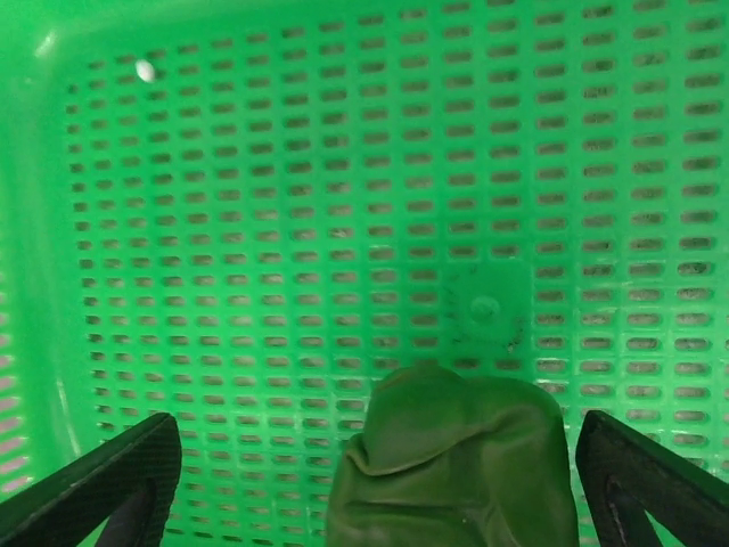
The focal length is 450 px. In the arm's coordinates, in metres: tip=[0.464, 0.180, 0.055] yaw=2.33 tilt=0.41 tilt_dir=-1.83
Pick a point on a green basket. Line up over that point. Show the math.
Green basket: at (271, 204)
Spot straight below the gripper: (378, 437)
Gap right in the picture ≈ -0.042 m
Gap up in the picture ≈ 0.051 m
Picture right, in the arm's axes = (cos(yaw), sin(yaw)) = (cos(2.33), sin(2.33)) = (-0.688, 0.725)
Picture up, in the arm's axes = (-sin(yaw), cos(yaw)) = (-0.725, -0.688)
Move = gap right · picture right + gap up · picture up = -0.042 · (-0.688, 0.725) + 0.051 · (-0.725, -0.688) = (-0.008, -0.066) m
New position = tip + move = (0.464, 0.180) + (-0.008, -0.066) = (0.456, 0.114) m
Distance to move = √((-0.008)² + (-0.066)²) = 0.066 m
Lined up already (within 0.02 m)? 0.066 ≥ 0.02, so no
